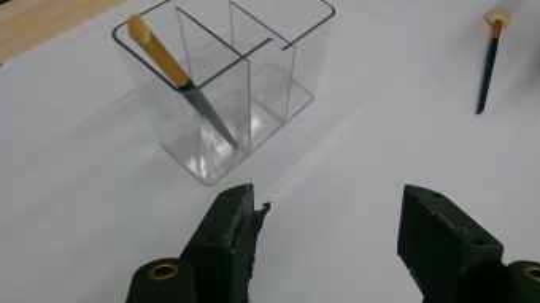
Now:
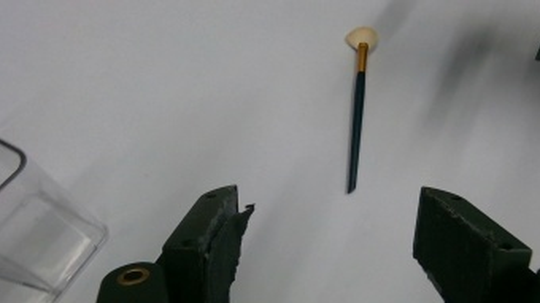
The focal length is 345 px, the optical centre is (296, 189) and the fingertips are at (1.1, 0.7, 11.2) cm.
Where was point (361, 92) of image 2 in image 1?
[493, 51]
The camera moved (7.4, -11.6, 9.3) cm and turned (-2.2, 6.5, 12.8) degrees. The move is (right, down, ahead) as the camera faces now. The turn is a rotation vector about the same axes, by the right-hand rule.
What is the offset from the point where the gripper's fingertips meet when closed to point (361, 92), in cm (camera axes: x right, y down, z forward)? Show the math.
Match in image 1: (493, 51)
Lens distortion: small
Without the rotation = (493, 51) rotated by (2.2, -6.5, -12.8) degrees = (412, 8)
Shift in y = 8 - 92 = -84 px
Pixels from centre = 8 - 189 = -181 px
Depth = (focal length * move down - pixels from centre * move ahead) / shift = (345 * (-11.6) - (-181) * 9.3) / (-84) = (-4002 - (-1683.3)) / (-84) = -2318.7 / (-84) = 27.6 cm
Right of the camera = (x - centre x) * depth / focal length = (361 - 296) * 27.6 / 345 = 5.2 cm
Down from the camera = (y - centre y) * depth / focal length = (92 - 189) * 27.6 / 345 = -7.8 cm
Offset = (right, down, depth) - fingertips = (5.2, -7.8, 27.6) - (1.1, 0.7, 11.2) = (4.1, -8.5, 16.4) cm
Would closing now pinch that exact spot? no
